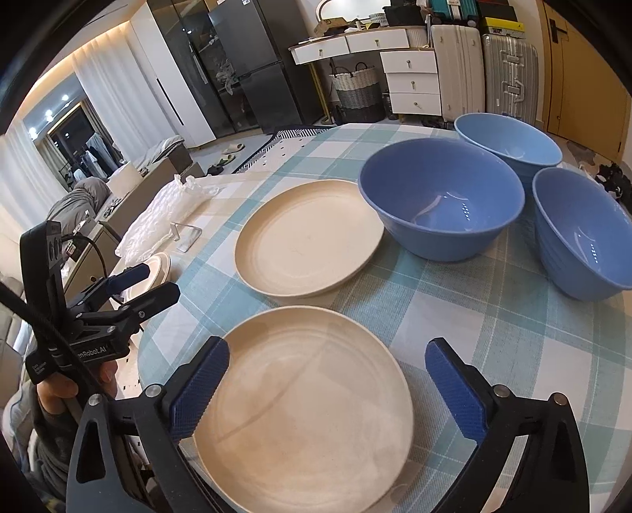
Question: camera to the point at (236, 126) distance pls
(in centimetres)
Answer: 202.0 centimetres.

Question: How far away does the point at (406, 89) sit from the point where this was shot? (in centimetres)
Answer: 111.2 centimetres.

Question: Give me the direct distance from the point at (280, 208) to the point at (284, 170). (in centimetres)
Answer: 13.3 centimetres.

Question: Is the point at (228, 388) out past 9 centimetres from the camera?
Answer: Yes.

